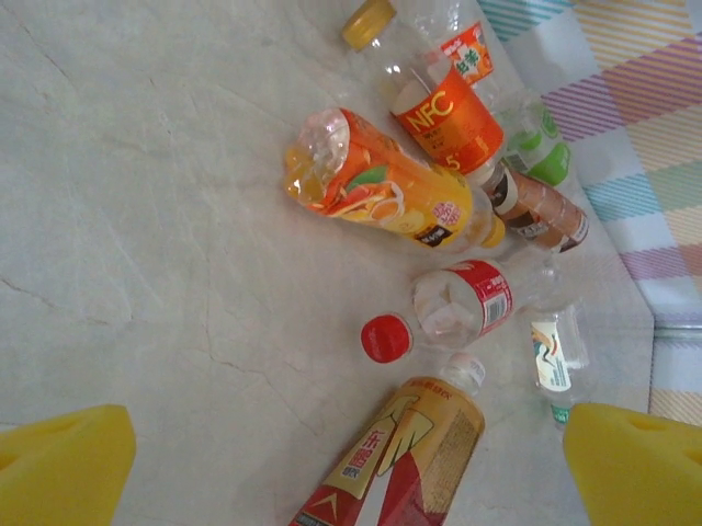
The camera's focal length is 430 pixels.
Is the small yellow cap at (374, 15) farther from the gripper's fingertips than 13 centimetres, taking the shortest straight path?
[a] No
[b] Yes

[b]

Is the straight-line separation between the orange juice bottle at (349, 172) and the gripper's fingertips more than 9 centimetres?
[a] No
[b] Yes

[b]

